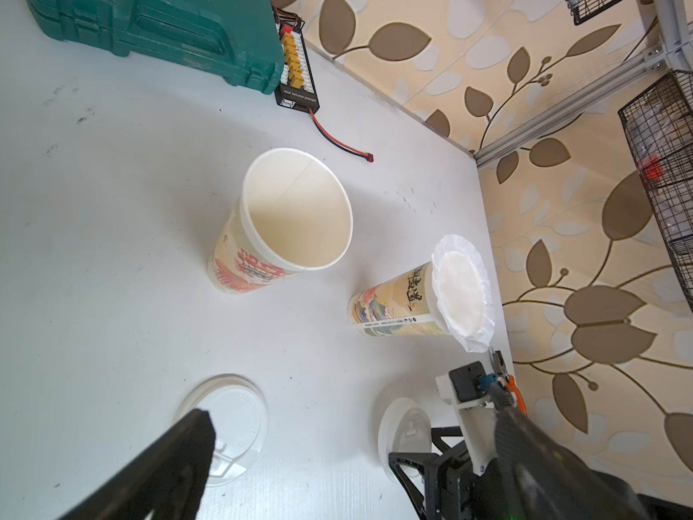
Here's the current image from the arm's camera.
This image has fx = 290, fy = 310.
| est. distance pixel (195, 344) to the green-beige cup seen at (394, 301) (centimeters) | 21.3 |
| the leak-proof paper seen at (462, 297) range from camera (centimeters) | 29.6 |
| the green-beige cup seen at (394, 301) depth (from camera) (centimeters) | 33.1 |
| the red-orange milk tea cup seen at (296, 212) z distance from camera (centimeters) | 26.9 |
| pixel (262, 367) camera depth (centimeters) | 32.9 |
